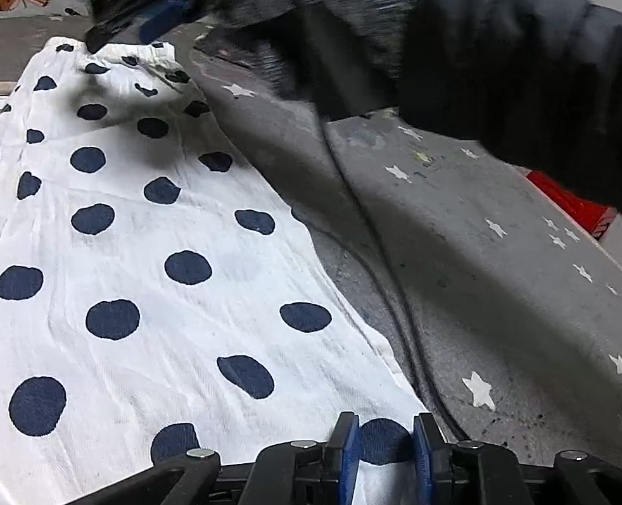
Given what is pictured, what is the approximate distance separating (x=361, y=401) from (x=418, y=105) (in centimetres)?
15.3

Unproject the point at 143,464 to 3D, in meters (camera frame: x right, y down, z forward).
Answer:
(-0.049, 0.056, 0.115)

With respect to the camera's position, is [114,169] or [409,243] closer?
[114,169]

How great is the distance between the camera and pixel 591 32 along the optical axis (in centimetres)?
17.7

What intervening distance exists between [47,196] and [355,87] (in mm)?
159

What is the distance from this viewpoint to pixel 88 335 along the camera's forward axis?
14.5 cm

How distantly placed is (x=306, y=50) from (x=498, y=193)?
0.916 ft

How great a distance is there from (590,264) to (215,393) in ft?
1.28

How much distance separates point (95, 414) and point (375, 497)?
90mm

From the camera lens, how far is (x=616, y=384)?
0.25 m

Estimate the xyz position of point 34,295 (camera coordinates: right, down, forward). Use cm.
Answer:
(-10.2, 1.2, 15.0)

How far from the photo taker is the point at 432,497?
0.09m

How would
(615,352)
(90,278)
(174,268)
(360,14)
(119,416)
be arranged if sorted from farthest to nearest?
(615,352), (360,14), (174,268), (90,278), (119,416)

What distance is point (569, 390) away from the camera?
0.23 meters

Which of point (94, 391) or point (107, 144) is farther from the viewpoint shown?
point (107, 144)

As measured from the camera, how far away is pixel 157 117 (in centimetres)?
27.8

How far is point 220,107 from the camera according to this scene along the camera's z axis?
0.34m

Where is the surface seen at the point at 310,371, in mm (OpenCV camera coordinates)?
(-1, 42, 163)

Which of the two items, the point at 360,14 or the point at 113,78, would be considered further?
the point at 113,78

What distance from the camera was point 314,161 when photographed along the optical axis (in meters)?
0.32

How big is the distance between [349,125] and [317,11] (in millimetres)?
195

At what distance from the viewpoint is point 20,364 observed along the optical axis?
0.12 m

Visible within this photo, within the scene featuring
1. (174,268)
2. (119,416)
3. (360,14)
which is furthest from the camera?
(360,14)
